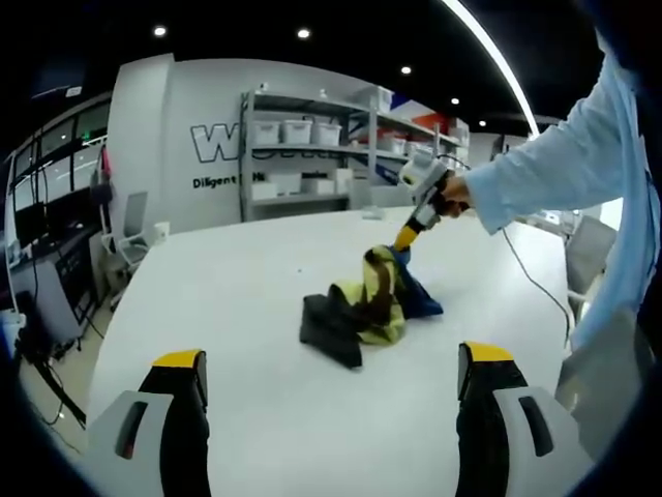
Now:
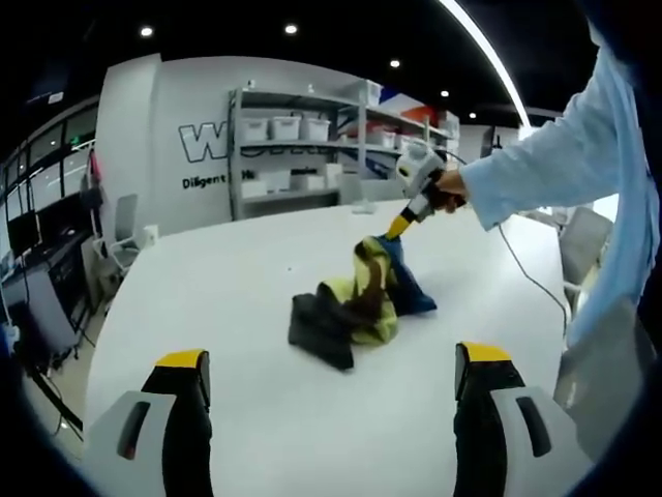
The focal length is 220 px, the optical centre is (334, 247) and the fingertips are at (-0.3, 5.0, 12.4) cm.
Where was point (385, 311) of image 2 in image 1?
[393, 314]
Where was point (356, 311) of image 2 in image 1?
[365, 313]
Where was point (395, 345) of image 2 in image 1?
[402, 346]
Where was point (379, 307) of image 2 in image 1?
[387, 311]
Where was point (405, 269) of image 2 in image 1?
[413, 276]
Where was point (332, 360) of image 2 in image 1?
[342, 359]
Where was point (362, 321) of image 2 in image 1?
[371, 323]
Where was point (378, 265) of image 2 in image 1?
[386, 271]
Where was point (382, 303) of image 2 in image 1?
[390, 307]
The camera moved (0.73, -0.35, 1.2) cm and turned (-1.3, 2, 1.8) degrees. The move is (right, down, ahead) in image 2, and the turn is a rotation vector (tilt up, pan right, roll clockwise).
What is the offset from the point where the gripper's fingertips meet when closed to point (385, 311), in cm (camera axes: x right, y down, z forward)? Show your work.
Match in image 1: (393, 314)
Lens distortion: small
Corrected for the turn = (393, 314) rotated by (1.3, -2, -1.8) degrees = (386, 306)
Disparity in y = 306 − 311 = -5 px, too small to triangulate
Estimated depth ≈ 31.6 cm
Right of the camera ≈ 7.6 cm
Down from the camera ≈ 9.6 cm
Offset = (right, down, depth) − fingertips = (7.6, 9.6, 31.6) − (-0.3, 5.0, 12.4) = (7.9, 4.6, 19.2) cm
Between the fingers? no
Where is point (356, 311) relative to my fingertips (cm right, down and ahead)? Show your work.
Match in image 1: (365, 313)
Lens distortion: small
Corrected for the turn = (365, 313) rotated by (1.3, -2, -1.8) degrees = (359, 306)
Disparity in y = 306 − 311 = -5 px, too small to triangulate
Estimated depth ≈ 31.1 cm
Right of the camera ≈ 3.1 cm
Down from the camera ≈ 9.2 cm
Offset = (right, down, depth) − fingertips = (3.1, 9.2, 31.1) − (-0.3, 5.0, 12.4) = (3.4, 4.2, 18.7) cm
Between the fingers? no
